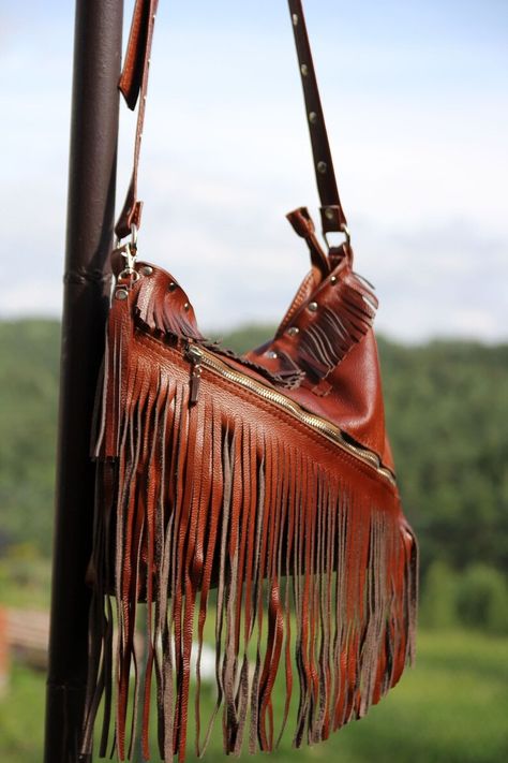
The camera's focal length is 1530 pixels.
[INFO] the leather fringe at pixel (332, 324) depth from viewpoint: 145 cm
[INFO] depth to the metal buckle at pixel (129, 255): 124 cm
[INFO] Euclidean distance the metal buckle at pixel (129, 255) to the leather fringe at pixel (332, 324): 28 cm
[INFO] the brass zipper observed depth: 133 cm
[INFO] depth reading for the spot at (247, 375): 131 cm
